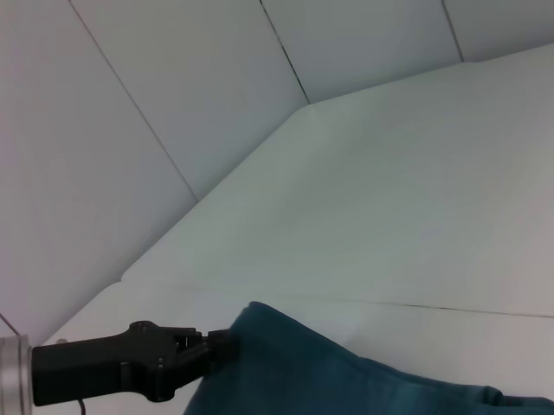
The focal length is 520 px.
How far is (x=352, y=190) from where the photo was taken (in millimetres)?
712

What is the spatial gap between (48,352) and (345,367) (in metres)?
0.226

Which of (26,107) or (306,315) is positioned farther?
(26,107)

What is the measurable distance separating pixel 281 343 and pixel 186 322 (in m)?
0.205

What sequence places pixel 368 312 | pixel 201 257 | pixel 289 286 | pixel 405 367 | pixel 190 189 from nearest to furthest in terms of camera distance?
1. pixel 405 367
2. pixel 368 312
3. pixel 289 286
4. pixel 201 257
5. pixel 190 189

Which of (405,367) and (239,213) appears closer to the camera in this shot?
(405,367)

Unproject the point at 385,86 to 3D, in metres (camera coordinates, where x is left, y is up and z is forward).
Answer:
(-0.201, 0.239, 1.021)

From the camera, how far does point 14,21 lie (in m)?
0.782

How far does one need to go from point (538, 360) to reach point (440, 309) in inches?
3.77

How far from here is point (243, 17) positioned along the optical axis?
1070mm

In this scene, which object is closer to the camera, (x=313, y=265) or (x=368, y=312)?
(x=368, y=312)

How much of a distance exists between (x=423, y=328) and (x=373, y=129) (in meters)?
0.491

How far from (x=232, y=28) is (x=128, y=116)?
294 millimetres

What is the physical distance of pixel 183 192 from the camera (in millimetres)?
997

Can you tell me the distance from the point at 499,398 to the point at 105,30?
2.653 feet

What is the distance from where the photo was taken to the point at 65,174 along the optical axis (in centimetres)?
84.2

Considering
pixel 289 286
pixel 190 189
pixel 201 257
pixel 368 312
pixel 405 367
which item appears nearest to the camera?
pixel 405 367

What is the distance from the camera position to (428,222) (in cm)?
55.9

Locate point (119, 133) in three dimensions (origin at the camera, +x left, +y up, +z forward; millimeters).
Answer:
(280, 132, 906)

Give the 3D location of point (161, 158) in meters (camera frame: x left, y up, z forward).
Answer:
(0.221, 0.094, 0.963)

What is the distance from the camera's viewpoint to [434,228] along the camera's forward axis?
544mm

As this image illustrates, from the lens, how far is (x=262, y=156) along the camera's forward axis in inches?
40.64

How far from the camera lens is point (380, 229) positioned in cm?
59.3
